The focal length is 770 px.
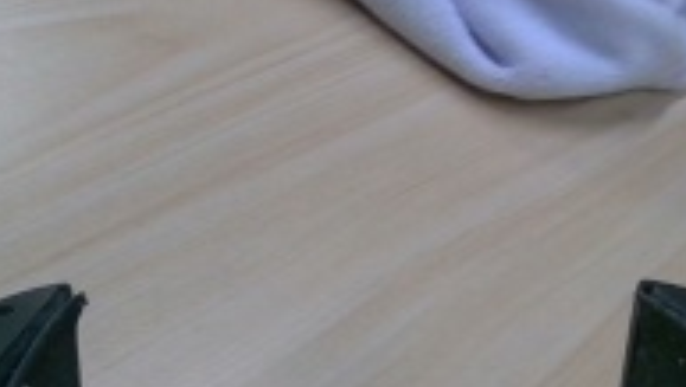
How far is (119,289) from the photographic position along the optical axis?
0.169 meters

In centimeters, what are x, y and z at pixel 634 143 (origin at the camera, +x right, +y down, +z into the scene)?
(10.0, -1.6, 27.9)

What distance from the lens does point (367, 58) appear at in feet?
0.861

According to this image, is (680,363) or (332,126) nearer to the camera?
(680,363)

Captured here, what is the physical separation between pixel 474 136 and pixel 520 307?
0.216ft

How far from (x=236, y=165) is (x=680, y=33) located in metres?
0.164

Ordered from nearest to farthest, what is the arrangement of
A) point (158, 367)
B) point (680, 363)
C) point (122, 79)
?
point (680, 363) < point (158, 367) < point (122, 79)

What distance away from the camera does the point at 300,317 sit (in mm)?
180

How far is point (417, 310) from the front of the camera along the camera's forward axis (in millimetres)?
194

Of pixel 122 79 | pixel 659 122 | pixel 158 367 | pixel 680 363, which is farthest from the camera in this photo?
pixel 659 122

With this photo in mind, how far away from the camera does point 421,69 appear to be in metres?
0.268

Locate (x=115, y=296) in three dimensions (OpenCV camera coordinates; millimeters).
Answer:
(-51, 23, 168)

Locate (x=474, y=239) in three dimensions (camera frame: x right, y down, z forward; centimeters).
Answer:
(3.6, 1.3, 21.8)

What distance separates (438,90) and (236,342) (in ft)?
0.415

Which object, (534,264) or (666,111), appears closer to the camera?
(534,264)

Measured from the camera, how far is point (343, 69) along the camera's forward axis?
25.4cm

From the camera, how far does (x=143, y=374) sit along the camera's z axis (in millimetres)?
157

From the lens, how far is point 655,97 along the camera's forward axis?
305 mm

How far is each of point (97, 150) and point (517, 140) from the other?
13.4 cm

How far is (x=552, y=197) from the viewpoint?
243 millimetres

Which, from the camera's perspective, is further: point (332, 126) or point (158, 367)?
point (332, 126)

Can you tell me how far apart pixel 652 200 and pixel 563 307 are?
67mm
